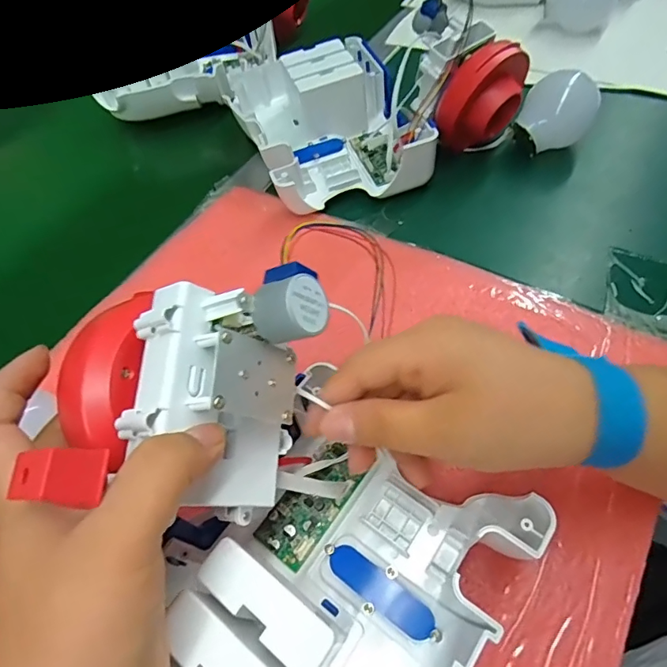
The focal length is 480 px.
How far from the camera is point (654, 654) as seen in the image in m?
0.294

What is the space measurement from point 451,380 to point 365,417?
39 mm

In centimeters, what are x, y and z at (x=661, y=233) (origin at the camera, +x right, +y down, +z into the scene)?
(27.6, -8.4, 40.0)

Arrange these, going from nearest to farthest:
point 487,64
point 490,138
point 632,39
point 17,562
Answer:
point 17,562 < point 487,64 < point 490,138 < point 632,39

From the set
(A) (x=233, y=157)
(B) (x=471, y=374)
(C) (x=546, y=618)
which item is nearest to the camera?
(B) (x=471, y=374)

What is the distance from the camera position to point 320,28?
797mm

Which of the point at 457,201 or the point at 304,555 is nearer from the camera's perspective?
the point at 304,555

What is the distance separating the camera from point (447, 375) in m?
0.186

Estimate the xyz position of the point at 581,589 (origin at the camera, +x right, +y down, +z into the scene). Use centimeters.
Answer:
(11.9, 12.3, 22.9)

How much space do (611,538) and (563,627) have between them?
50mm

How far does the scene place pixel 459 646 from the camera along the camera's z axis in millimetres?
207

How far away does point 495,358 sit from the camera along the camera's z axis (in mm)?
186

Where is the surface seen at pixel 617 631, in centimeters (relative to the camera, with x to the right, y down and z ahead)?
(13.1, 13.7, 21.9)

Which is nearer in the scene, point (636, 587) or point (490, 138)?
point (636, 587)

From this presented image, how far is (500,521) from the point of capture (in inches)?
9.18

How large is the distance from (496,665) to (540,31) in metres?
0.629

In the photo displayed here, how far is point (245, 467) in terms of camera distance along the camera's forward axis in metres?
0.190

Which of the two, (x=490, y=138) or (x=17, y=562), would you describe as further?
(x=490, y=138)

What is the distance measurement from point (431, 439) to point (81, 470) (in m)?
0.121

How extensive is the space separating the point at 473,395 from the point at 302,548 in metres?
0.126

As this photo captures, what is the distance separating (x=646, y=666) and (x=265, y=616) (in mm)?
259

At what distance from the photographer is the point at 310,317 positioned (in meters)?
0.176

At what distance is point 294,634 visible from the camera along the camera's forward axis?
7.02 inches
